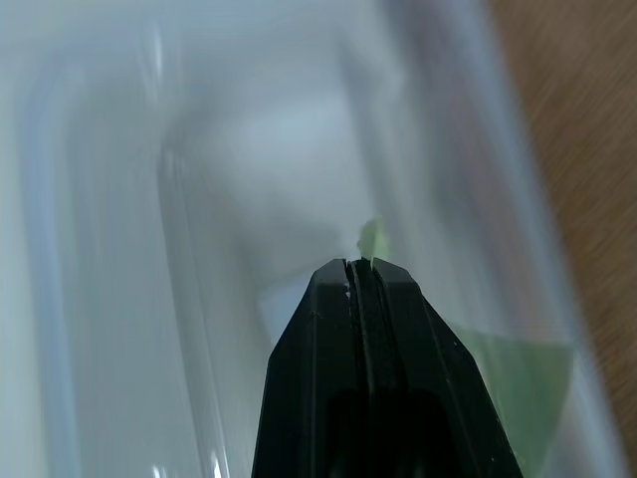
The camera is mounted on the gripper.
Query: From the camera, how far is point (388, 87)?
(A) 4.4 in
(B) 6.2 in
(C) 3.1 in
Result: (B)
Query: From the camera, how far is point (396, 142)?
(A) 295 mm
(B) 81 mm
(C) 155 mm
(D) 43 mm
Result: (C)
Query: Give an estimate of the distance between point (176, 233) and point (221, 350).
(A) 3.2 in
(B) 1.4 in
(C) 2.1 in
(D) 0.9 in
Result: (C)
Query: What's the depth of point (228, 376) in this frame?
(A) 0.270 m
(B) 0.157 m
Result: (B)
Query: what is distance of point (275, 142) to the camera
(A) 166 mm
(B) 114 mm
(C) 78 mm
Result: (A)
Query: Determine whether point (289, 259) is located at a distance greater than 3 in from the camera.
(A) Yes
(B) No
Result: (A)
